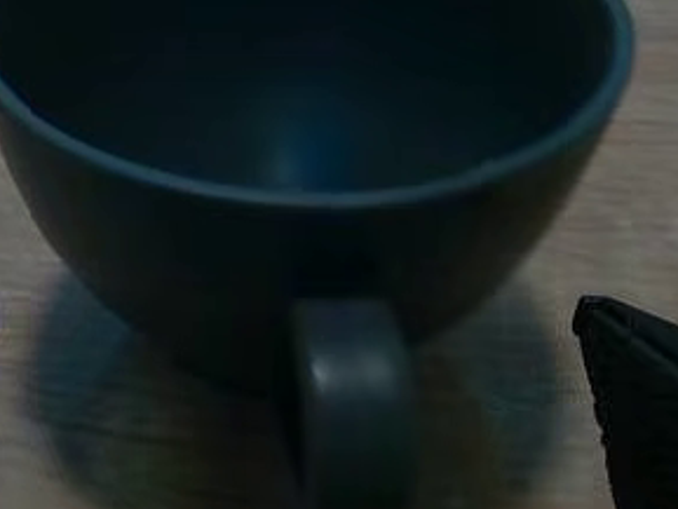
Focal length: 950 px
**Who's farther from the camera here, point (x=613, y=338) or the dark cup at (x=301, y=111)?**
dark cup at (x=301, y=111)

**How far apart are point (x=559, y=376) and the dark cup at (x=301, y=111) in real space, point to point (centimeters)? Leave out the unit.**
7.1

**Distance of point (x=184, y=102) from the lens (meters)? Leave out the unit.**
0.186

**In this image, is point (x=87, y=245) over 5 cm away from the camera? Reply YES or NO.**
YES

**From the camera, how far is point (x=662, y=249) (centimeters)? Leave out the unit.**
21.4

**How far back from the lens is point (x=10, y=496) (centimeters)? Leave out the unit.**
15.4

